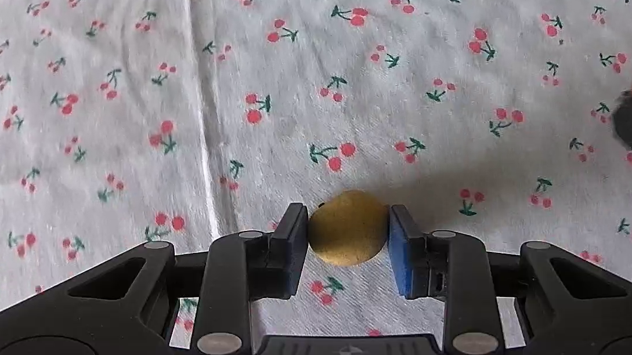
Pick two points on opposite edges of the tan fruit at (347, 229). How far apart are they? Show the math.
Physical span ≈ 2.6 cm
Edges: (347, 191), (347, 265)
Apparent span = 265 − 191 = 74 px
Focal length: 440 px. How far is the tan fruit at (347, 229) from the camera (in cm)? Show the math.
Distance from the camera = focal length × physical span / apparent span = 440 × 2.6 / 74 = 15.5 cm
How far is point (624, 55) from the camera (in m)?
0.21
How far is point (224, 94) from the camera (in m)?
0.20
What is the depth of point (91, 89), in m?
0.20
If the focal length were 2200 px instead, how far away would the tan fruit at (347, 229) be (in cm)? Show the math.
Distance from the camera = focal length × physical span / apparent span = 2200 × 2.6 / 74 = 77.3 cm
